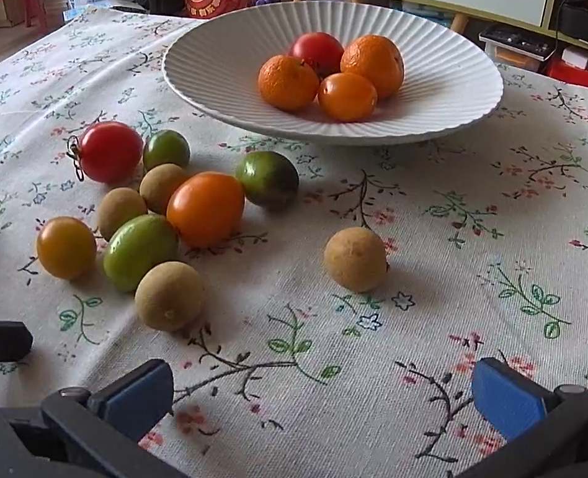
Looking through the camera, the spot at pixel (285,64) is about 25.9 centimetres away.
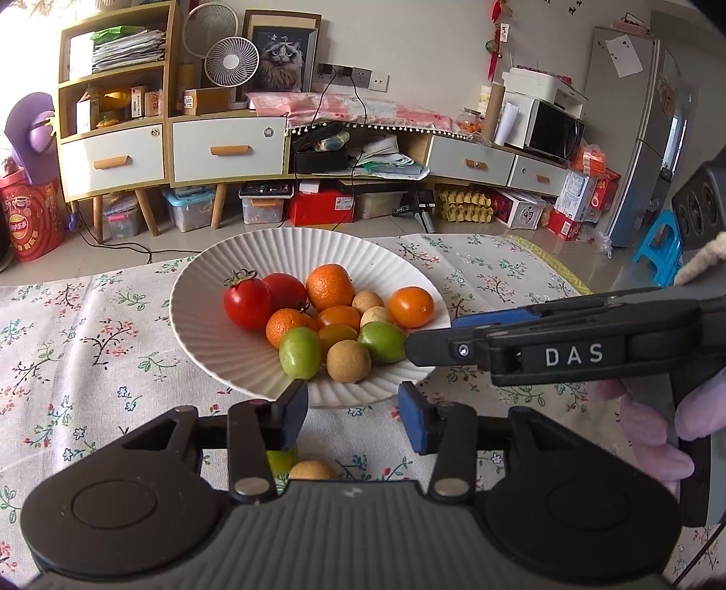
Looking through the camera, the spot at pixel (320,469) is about 16.4 centimetres away.
